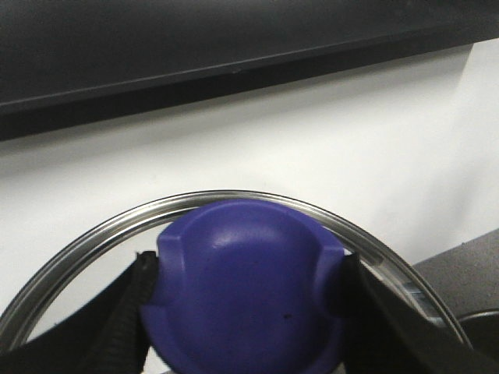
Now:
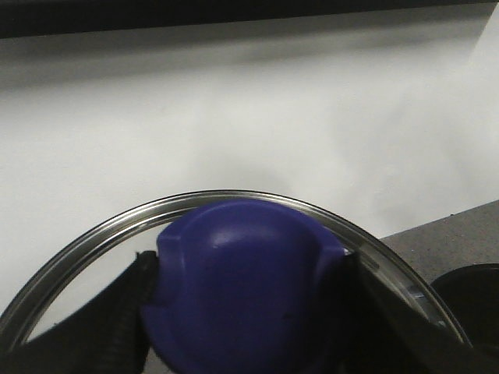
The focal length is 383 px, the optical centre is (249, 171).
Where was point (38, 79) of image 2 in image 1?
[33, 165]
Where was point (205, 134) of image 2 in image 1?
hidden
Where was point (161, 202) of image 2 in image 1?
moved
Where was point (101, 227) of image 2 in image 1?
moved
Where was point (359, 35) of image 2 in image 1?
[338, 85]
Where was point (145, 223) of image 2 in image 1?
moved
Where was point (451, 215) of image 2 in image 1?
[462, 243]
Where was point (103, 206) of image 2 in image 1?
[104, 275]
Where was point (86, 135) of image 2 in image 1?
[81, 210]
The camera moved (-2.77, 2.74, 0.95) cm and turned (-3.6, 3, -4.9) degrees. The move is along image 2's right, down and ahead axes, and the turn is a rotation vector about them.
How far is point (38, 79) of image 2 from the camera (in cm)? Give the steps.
In image 1: (33, 165)
Lens distortion: small
Without the rotation = (33, 165) rotated by (3.6, -3, 4.9) degrees = (7, 120)
Disparity in y = 120 - 79 = 41 px
Pixels from centre = 120 - 171 = -51 px
Depth = (focal length · move down - pixels from centre · move ahead) / disparity = (383 · 2.74 - (-51) · 0.95) / 41 = (1049.42 - (-48.45)) / 41 = 1097.87 / 41 = 26.8 cm
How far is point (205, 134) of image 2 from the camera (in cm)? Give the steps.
In image 1: hidden, so can't triangulate
Estimated depth ≈ 34.1 cm
